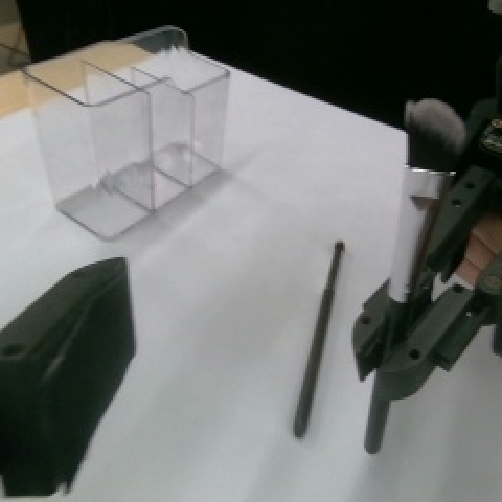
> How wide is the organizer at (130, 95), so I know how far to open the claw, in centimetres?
about 13.3 centimetres
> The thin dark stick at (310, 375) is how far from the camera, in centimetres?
about 25.3 centimetres
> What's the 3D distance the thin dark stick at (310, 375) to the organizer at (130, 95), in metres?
about 0.188 metres
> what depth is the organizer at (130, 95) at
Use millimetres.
about 258 millimetres
